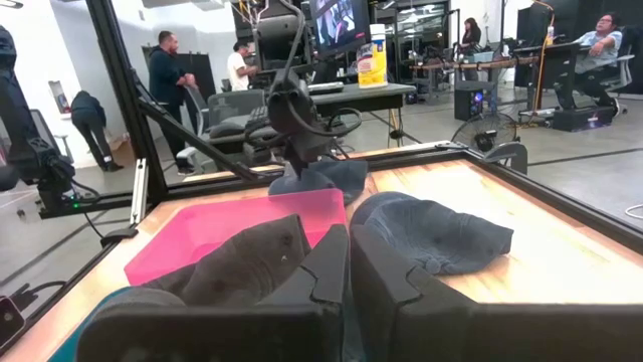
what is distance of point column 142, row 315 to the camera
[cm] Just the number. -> 3.3
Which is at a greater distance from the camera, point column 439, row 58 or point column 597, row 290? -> point column 439, row 58
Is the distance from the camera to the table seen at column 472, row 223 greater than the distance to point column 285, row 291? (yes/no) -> yes
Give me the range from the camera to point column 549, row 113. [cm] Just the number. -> 317.8
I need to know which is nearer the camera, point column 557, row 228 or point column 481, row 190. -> point column 557, row 228
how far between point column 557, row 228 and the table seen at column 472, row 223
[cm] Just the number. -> 14.4
